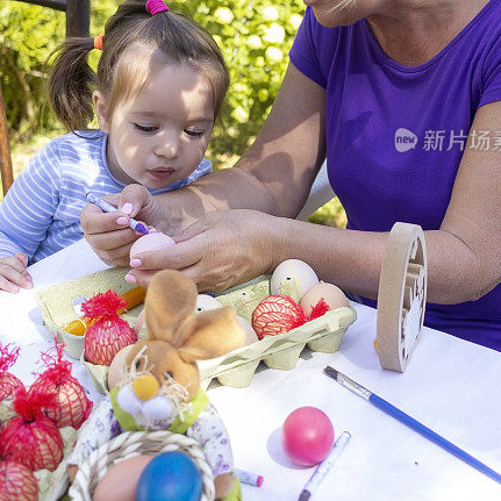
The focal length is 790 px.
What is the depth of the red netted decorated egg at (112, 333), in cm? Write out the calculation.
Edge pixels: (109, 290), (109, 366)
Real span ≈ 10.1 cm
Span in the image = 366 − 290 = 76 px
Depth = focal length × real span ÷ span in the image = 790 × 10.1 ÷ 76 = 105.0 cm
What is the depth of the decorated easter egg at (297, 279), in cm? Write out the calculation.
Edge pixels: (270, 281), (318, 281)
Real span ≈ 7.4 cm
Span in the image = 318 − 270 = 48 px
Depth = focal length × real span ÷ span in the image = 790 × 7.4 ÷ 48 = 121.8 cm
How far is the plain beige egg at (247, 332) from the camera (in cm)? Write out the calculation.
Edge pixels: (240, 316), (248, 345)
Real span ≈ 4.1 cm
Span in the image = √((248 − 240)² + (345 − 316)²) = 30 px
Depth = focal length × real span ÷ span in the image = 790 × 4.1 ÷ 30 = 108.0 cm
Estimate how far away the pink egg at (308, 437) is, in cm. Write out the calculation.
Edge pixels: (308, 406), (308, 468)
Real span ≈ 7.1 cm
Span in the image = 468 − 406 = 62 px
Depth = focal length × real span ÷ span in the image = 790 × 7.1 ÷ 62 = 90.5 cm
